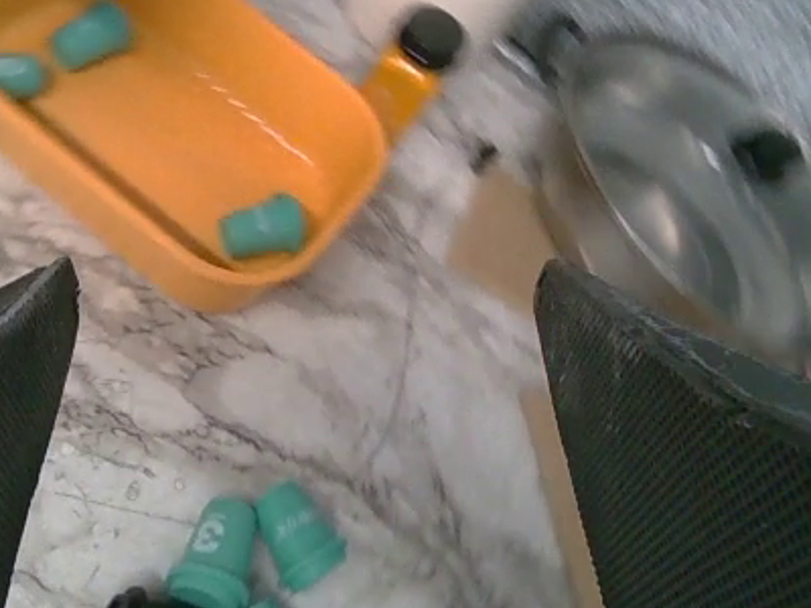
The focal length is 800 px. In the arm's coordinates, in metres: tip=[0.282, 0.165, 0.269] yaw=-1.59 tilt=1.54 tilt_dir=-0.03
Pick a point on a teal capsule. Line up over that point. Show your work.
Teal capsule: at (100, 33)
Where the gripper would land: (89, 580)
Gap right in the picture ≈ -0.051 m
Gap up in the picture ≈ 0.285 m
Picture right, in the arm's axes = (cos(yaw), sin(yaw)) = (cos(-1.59), sin(-1.59)) = (-0.019, -1.000)
Picture up, in the arm's axes = (-sin(yaw), cos(yaw)) = (1.000, -0.019)
Move = gap right × picture right + gap up × picture up = -0.051 × (-0.019, -1.000) + 0.285 × (1.000, -0.019) = (0.286, 0.046) m
Goal = tip + move = (0.282, 0.165) + (0.286, 0.046) = (0.568, 0.211) m
Length of the move = √(0.286² + 0.046²) = 0.290 m
Lined up to begin with (within 0.02 m)? 0.290 ≥ 0.02, so no
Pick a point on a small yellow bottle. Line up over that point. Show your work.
Small yellow bottle: at (406, 80)
Where the gripper would land: (89, 580)
Gap right in the picture ≈ 0.125 m
Gap up in the picture ≈ 0.265 m
Picture right, in the arm's axes = (cos(yaw), sin(yaw)) = (cos(-1.59), sin(-1.59)) = (-0.019, -1.000)
Picture up, in the arm's axes = (-sin(yaw), cos(yaw)) = (1.000, -0.019)
Move = gap right × picture right + gap up × picture up = 0.125 × (-0.019, -1.000) + 0.265 × (1.000, -0.019) = (0.263, -0.130) m
Goal = tip + move = (0.282, 0.165) + (0.263, -0.130) = (0.545, 0.035) m
Length of the move = √(0.263² + (-0.130)²) = 0.293 m
Lined up to begin with (within 0.02 m)? 0.293 ≥ 0.02, so no
